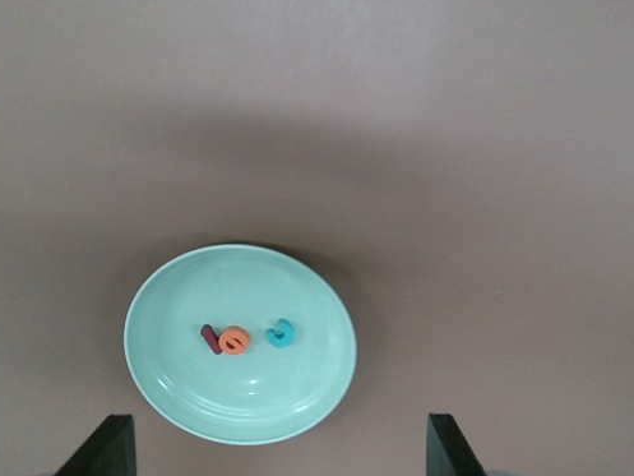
The left-right offset of the plate at [248, 405] with respect to the end effector is five centimetres left.
The fingertips would draw even with the plate at [248, 405] after a forward move of twenty-nine centimetres.
